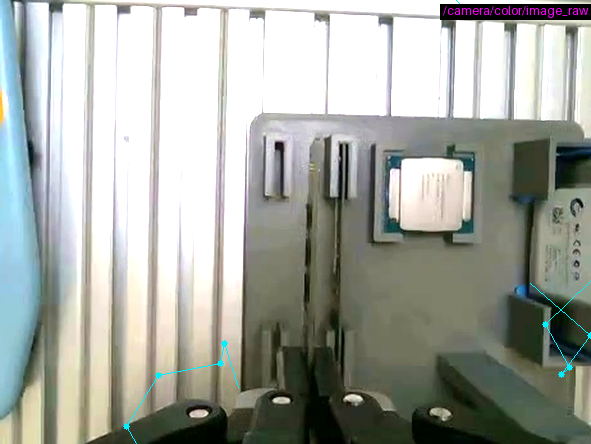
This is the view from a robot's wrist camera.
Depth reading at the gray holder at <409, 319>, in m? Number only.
0.310
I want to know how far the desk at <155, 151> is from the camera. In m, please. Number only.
0.301
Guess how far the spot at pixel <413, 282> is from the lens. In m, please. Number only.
0.310
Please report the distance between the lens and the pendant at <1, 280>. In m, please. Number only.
0.257
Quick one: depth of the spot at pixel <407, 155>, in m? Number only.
0.297
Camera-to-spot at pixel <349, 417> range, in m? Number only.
0.103
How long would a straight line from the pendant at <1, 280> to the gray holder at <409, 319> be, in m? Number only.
0.232
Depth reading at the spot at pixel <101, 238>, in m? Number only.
0.298
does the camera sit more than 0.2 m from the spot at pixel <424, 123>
yep
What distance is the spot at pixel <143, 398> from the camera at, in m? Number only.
0.304
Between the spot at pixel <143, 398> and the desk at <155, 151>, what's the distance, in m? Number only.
0.150
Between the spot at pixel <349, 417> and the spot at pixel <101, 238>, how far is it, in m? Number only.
0.235
